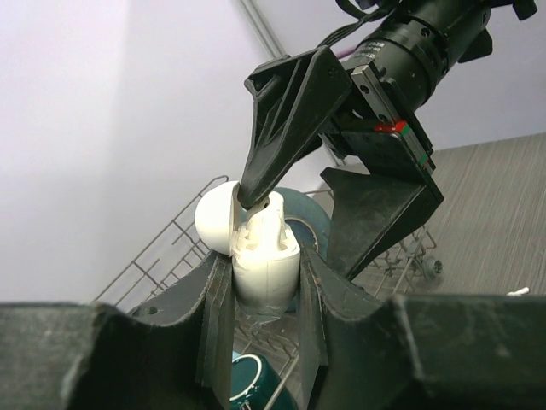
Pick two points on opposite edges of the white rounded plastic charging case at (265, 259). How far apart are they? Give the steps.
Actual size ~ 5.1 cm
Endpoints: (223, 185), (290, 302)
Apparent size = sqrt((290 - 223)**2 + (302 - 185)**2) = 135 px
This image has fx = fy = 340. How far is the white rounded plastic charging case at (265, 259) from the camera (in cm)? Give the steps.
Distance = focal length * actual size / apparent size = 340 * 5.1 / 135 = 12.8 cm
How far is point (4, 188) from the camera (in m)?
0.576
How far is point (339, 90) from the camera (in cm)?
15.5
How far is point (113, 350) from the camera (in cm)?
3.8
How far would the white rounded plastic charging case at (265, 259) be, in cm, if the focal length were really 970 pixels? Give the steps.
Distance = focal length * actual size / apparent size = 970 * 5.1 / 135 = 36.6 cm
